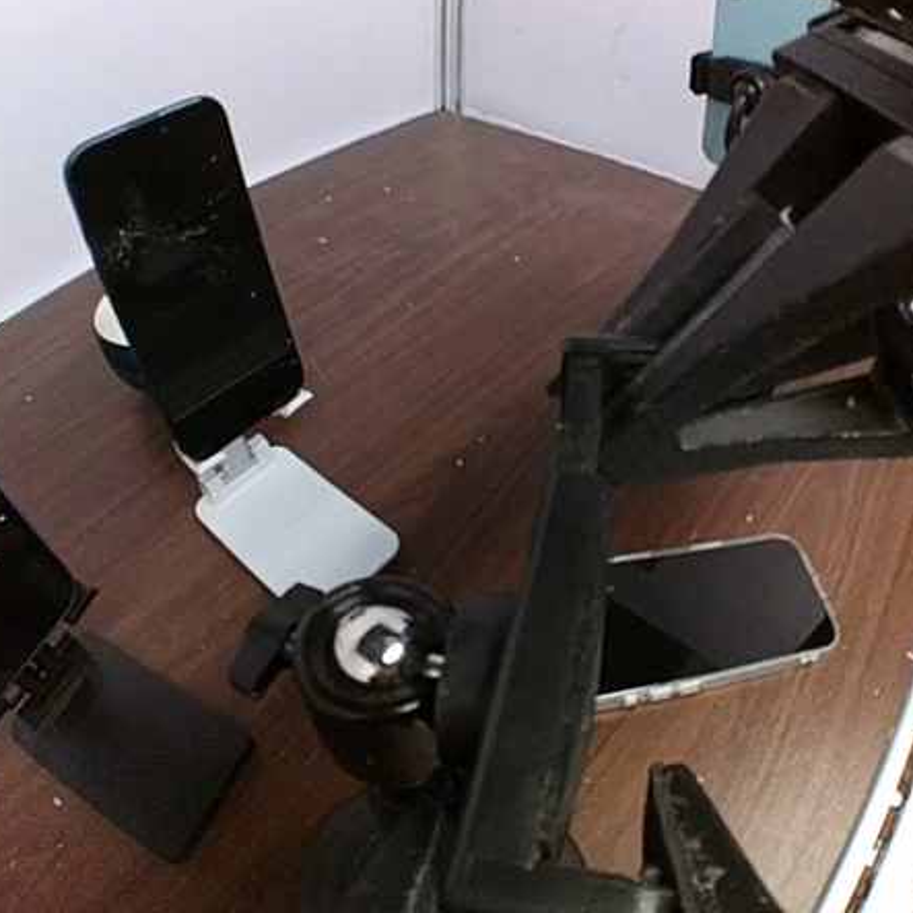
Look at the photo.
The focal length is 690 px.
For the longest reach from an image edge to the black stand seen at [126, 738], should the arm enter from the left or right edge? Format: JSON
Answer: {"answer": "right"}
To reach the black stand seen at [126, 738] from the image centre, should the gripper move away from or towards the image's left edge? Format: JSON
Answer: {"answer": "towards"}
